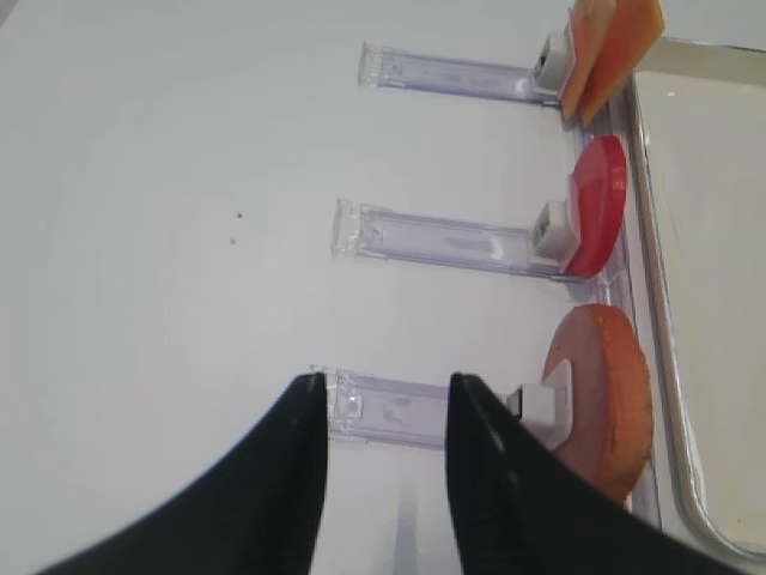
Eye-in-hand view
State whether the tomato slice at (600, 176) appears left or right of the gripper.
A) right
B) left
A)
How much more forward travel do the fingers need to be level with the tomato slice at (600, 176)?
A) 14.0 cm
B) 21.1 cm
B)
